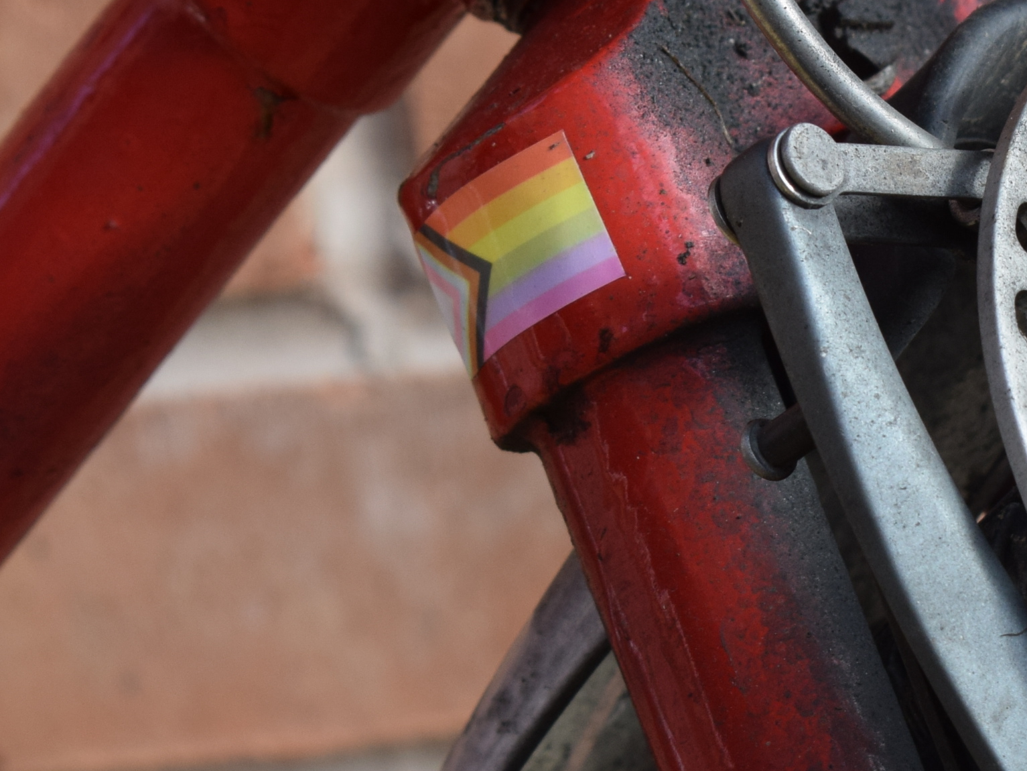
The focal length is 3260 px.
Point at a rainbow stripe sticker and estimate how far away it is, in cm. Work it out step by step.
Position in the image: (516, 247)
Edge pixels: (449, 323), (579, 160)
Size in the image = sqrt((579 - 449)**2 + (323 - 160)**2) = 208 px
Physical size ~ 2.0 cm
Depth = focal length * physical size / size in the image = 3260 * 2.0 / 208 = 31.3 cm
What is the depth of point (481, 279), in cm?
32.0
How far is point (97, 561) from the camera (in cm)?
60.6
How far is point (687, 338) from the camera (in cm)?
31.4
